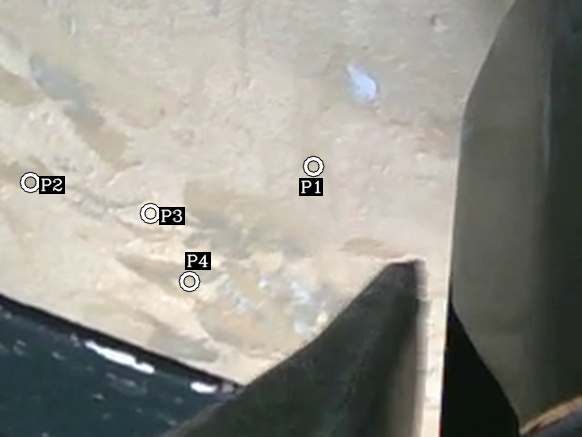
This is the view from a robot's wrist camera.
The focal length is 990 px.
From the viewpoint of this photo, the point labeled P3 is 23.5 centimetres away.
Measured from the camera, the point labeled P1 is 21.8 centimetres away.
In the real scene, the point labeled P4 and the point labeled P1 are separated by 5.2 centimetres, point to point.
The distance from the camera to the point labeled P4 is 25.1 centimetres.
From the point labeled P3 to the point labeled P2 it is 2.6 centimetres.
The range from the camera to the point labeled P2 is 23.2 centimetres.
